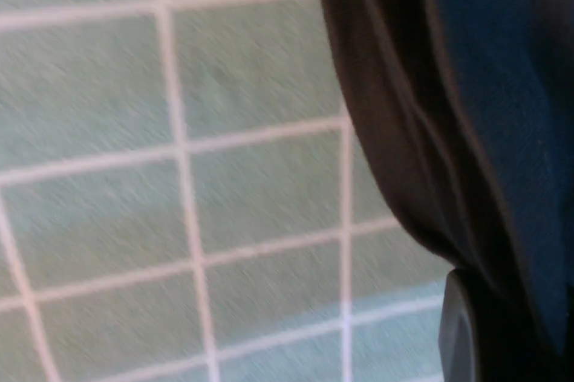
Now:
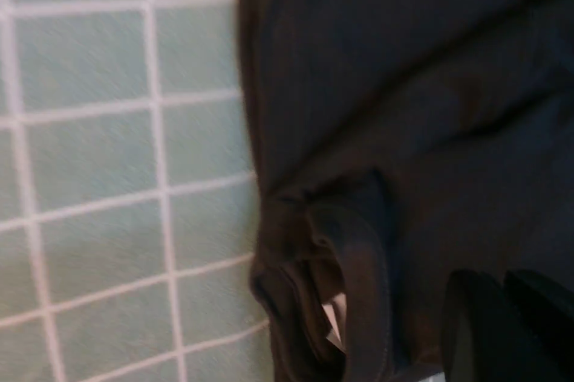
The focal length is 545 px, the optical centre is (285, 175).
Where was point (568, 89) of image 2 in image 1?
out of view
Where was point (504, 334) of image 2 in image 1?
on the gripper
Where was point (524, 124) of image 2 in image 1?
out of view
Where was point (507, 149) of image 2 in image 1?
out of view
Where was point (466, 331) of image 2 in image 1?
on the gripper
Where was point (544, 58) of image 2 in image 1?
out of view
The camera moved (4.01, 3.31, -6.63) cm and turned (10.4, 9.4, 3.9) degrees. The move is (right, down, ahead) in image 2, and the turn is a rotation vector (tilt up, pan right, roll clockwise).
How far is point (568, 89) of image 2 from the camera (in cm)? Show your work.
Same point in image 1: out of view, so can't triangulate
Estimated depth ≈ 30.0 cm
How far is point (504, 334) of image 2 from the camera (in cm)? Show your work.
Same point in image 1: it moves with the camera, so can't triangulate
Estimated depth ≈ 9.2 cm
